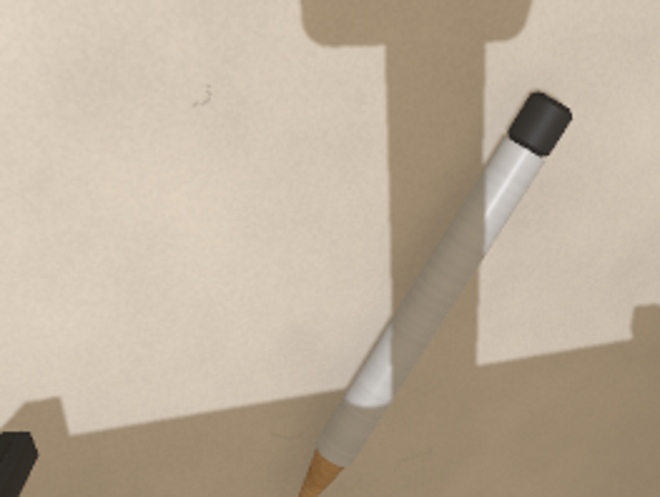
Give me the depth of the pen located at 435,289. Use cm. Digits only. 12.5
is the spot at 48,317 further away than 30 cm from cam
Write 1 for yes and 0 for no. 0
In this photo, does the spot at 196,156 lie less than 30 cm from the point the shot was taken from? Write 1 for yes and 0 for no. 1
What's nearer the camera in this picture, the spot at 380,111 or the spot at 294,443? spot at 380,111
Tell me how far into the scene the spot at 570,48 sits, measured from the camera. Use cm. Digits only. 12.1
Depth of the spot at 332,430 from the viewer in cm? Digits only. 13.5
